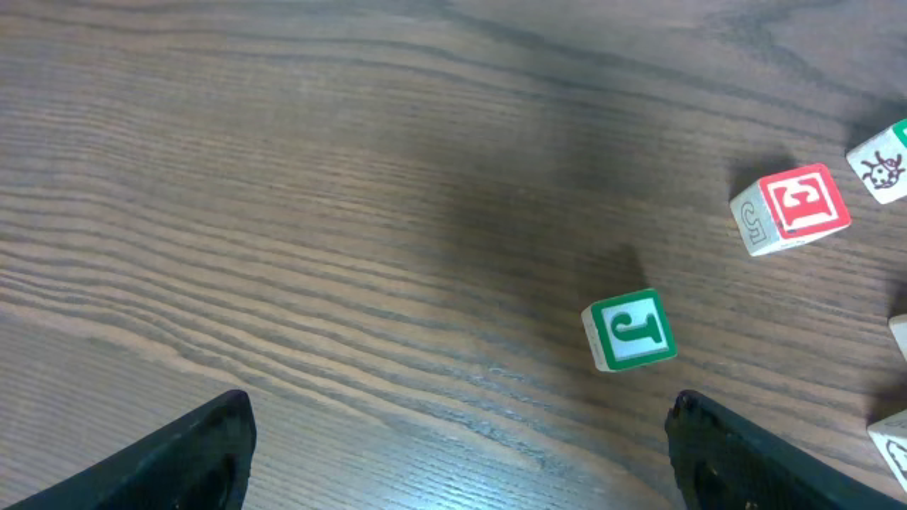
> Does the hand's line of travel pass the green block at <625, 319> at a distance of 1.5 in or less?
No
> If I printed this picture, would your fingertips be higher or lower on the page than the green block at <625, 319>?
Lower
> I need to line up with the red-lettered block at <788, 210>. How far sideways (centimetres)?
Right by 14.5 cm
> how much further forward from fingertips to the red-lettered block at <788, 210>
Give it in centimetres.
11.6 cm
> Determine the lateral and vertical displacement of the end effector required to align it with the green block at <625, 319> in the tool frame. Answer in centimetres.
Right by 7.3 cm and down by 3.9 cm
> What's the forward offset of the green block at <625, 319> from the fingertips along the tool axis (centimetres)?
9.4 cm
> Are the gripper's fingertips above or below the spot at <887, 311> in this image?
Below
